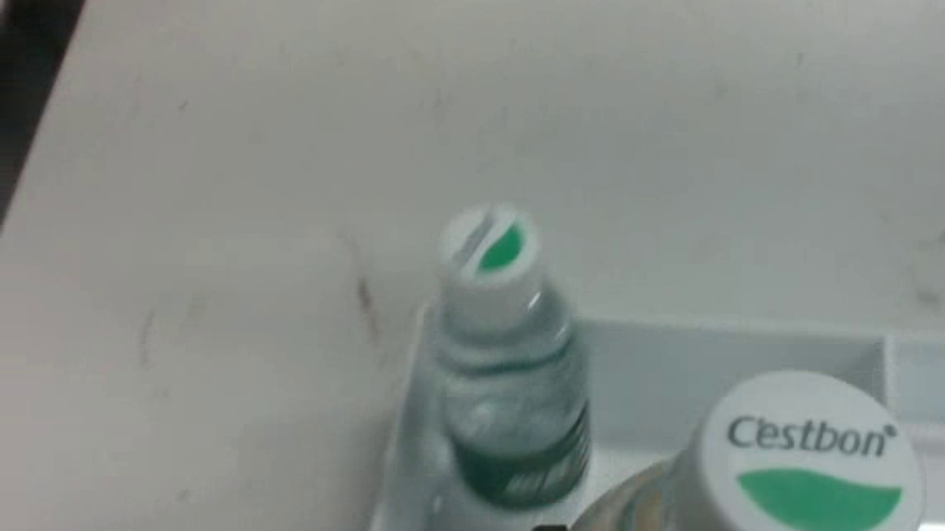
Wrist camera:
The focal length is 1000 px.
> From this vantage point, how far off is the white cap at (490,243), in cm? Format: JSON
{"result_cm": 30.2}
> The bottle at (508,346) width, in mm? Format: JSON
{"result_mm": 51}
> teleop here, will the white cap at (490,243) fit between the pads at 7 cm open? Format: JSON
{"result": true}
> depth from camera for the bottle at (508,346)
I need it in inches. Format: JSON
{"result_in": 12.7}
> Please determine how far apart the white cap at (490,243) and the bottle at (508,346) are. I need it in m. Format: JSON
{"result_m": 0.037}
